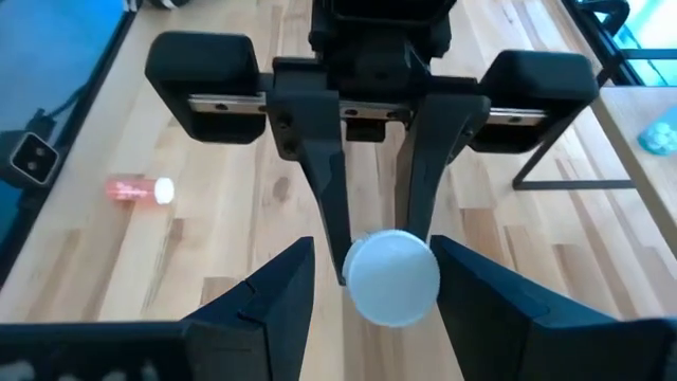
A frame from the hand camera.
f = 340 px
**Question:** fingertips—the rounded white cap at (163, 184) distance? No need to be exact. Don't use digits.
**Answer:** thirty-two centimetres

**Question:** What two moves in the plane at right angles to the fingers would put the TCP in line with the blue bottle at (657, 139)? No need to be exact. Don't use digits.
**Answer:** twenty-one centimetres to the right, one centimetre up

**Question:** the depth at the blue bottle at (657, 139)? No need to be exact. Don't use digits.
**Answer:** twenty-four centimetres

